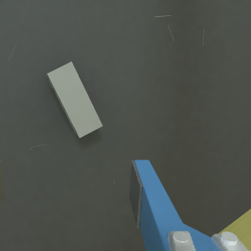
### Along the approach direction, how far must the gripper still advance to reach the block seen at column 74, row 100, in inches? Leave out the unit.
8.2

